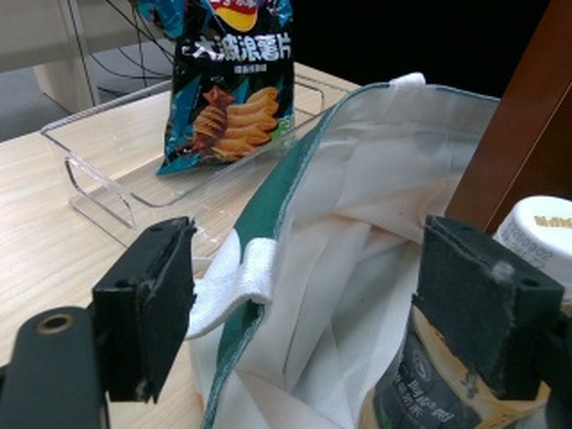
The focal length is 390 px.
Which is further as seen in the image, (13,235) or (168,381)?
(13,235)

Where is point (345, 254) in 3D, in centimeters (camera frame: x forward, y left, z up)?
(31.9, -4.9, -3.3)

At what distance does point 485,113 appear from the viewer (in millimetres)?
276

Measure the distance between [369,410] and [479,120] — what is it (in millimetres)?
208

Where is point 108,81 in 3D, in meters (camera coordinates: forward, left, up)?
(2.014, 0.938, 0.703)

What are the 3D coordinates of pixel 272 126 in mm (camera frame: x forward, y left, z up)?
(385, 14, 88)

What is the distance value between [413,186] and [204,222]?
7.19 inches

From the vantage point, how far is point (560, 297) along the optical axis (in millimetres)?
68

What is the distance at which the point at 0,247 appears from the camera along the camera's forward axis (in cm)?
31.0

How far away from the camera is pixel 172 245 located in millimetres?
82

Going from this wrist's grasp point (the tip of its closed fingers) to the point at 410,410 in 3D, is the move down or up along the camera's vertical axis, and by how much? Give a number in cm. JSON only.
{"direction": "down", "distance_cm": 7.7}

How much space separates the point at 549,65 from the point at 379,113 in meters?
0.088

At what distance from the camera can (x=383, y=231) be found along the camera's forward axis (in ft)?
1.112

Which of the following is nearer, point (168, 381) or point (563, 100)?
point (563, 100)

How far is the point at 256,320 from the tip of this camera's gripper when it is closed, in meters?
0.032

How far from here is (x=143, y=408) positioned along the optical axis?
0.227m

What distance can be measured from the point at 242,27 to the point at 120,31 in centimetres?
146.9

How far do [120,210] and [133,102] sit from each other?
0.409ft

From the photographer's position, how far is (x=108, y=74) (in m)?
2.059

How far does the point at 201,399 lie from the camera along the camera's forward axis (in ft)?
0.769

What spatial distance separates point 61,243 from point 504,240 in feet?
1.058

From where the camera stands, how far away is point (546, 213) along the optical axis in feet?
0.399

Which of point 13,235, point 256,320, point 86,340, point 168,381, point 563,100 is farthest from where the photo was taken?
point 13,235

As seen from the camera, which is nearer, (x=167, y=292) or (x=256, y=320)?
(x=167, y=292)

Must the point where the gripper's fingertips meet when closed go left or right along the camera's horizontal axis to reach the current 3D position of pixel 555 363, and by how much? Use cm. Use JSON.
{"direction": "right", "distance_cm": 3.8}

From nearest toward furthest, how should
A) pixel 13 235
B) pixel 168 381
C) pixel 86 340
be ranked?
pixel 86 340 < pixel 168 381 < pixel 13 235

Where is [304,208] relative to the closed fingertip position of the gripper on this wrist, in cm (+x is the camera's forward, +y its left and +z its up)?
(15.9, -0.7, 1.2)
